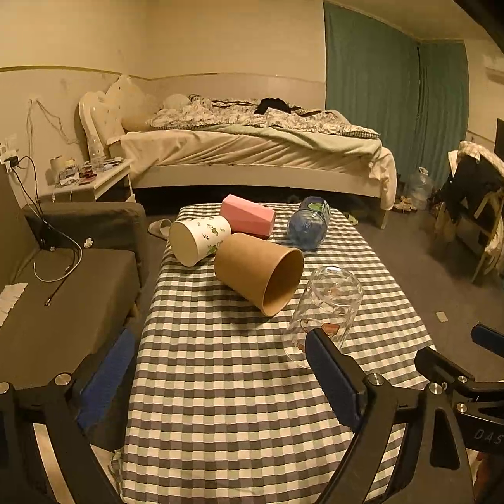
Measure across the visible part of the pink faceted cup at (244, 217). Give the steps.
Real size ≈ 10.2 cm
Edge pixels: (220, 209), (273, 227)
Apparent size = sqrt((273 - 220)^2 + (227 - 209)^2) = 56 px
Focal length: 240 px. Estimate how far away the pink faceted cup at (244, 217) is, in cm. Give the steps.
Distance = focal length * real size / apparent size = 240 * 10.2 / 56 = 43.7 cm
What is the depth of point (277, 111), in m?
1.597
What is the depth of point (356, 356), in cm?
23.9
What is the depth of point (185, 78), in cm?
215.7
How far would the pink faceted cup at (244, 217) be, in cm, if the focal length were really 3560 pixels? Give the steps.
Distance = focal length * real size / apparent size = 3560 * 10.2 / 56 = 648.4 cm
